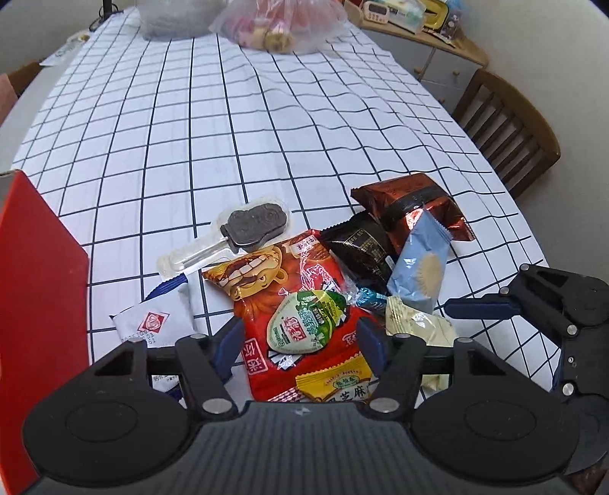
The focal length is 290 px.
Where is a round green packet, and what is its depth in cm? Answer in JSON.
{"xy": [303, 323], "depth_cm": 16.0}
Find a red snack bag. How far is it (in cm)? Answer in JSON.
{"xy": [263, 277], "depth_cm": 18.0}
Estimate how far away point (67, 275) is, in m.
0.148
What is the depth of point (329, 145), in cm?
29.7
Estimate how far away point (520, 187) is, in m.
0.717
